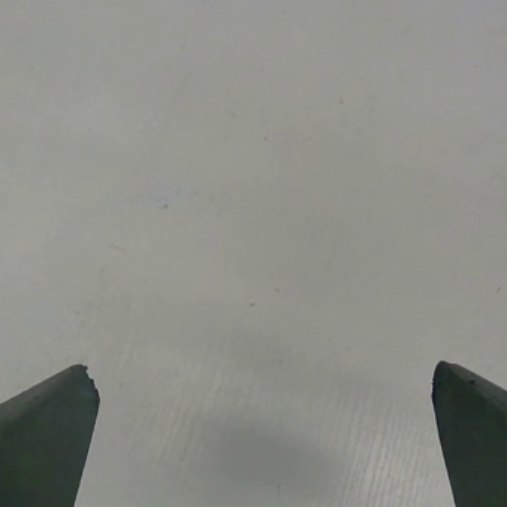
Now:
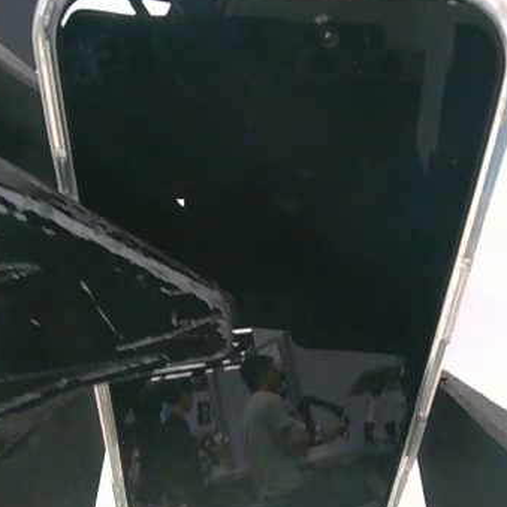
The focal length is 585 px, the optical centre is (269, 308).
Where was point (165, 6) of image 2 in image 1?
out of view
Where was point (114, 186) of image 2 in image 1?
out of view
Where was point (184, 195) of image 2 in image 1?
out of view
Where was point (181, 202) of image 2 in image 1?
out of view
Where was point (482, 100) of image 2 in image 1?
out of view
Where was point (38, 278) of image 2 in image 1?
out of view
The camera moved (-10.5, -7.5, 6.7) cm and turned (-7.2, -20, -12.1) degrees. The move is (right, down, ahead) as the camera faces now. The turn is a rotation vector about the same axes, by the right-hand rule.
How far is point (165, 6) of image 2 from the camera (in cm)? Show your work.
Match in image 1: out of view, so can't triangulate
Estimated depth ~ 8.3 cm
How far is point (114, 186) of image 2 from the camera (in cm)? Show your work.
Match in image 1: out of view, so can't triangulate
Estimated depth ~ 10.2 cm
